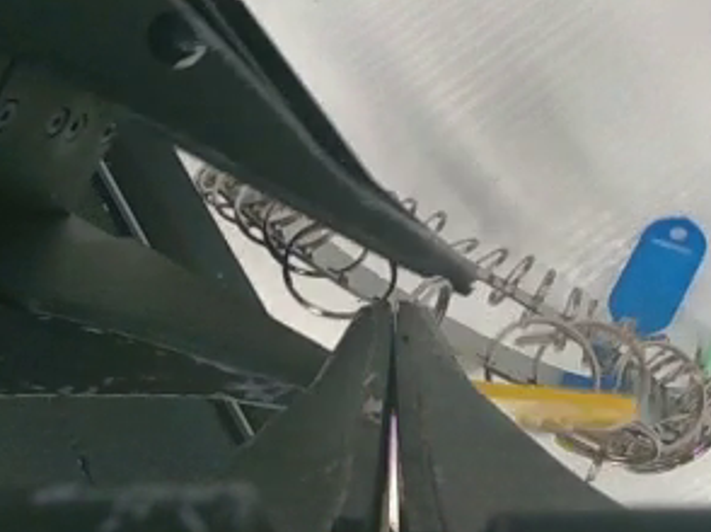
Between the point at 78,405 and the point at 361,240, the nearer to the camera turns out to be the point at 361,240.
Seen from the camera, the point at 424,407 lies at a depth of 0.100 m.
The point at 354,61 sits 0.365 m from the camera.
